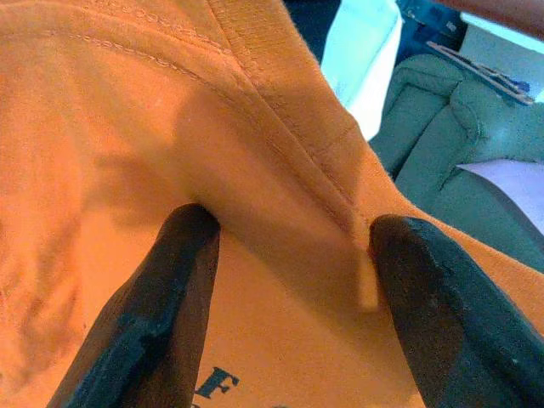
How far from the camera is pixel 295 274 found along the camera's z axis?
105 millimetres

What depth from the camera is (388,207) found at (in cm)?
9.4

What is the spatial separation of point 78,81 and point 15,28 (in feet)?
0.06

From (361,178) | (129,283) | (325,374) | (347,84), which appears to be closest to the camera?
(129,283)

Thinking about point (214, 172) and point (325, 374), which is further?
point (325, 374)

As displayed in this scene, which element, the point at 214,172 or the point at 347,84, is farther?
the point at 347,84

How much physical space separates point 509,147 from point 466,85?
20.7 cm

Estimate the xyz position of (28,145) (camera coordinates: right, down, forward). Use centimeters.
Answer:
(-7.2, -1.6, 9.9)

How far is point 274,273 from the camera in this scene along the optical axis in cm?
10.7

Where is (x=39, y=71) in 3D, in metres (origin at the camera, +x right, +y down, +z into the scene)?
(-0.061, -0.034, 0.089)

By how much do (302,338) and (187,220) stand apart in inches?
2.34

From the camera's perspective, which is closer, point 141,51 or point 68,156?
point 141,51

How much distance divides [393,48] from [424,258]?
0.65 metres

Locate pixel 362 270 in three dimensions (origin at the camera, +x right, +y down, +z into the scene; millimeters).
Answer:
(25, 20, 99)

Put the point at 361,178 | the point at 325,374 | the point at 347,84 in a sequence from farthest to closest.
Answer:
the point at 347,84
the point at 325,374
the point at 361,178

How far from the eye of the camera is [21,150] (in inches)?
3.91

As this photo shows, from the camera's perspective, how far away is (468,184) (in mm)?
878

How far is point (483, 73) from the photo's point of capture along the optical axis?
0.96 meters

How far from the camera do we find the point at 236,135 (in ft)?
0.28

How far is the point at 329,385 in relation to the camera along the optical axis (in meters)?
0.12

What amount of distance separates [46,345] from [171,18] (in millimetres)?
133

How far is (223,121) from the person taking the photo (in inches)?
3.34

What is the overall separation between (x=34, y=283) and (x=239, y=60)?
0.11m
